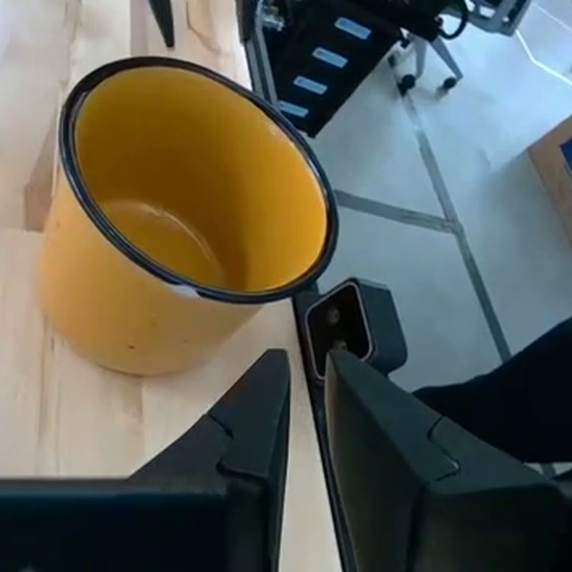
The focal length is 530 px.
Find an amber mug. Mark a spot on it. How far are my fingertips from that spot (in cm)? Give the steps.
Where the fingertips would meet: at (316, 377), depth ≈ 11.0 cm
Amber mug: at (190, 229), depth ≈ 27.9 cm
Ahead = object depth − fingertip depth = 27.9 − 11.0 = 16.9 cm
Right of the fingertips ≈ -5.1 cm
Down from the fingertips ≈ -4.9 cm
Distance = √(ahead² + right² + down²) = √(16.9² + (-5.1)² + (-4.9)²) = 18.3 cm
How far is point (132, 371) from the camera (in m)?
0.24
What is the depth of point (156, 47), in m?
0.37
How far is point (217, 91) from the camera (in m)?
0.22
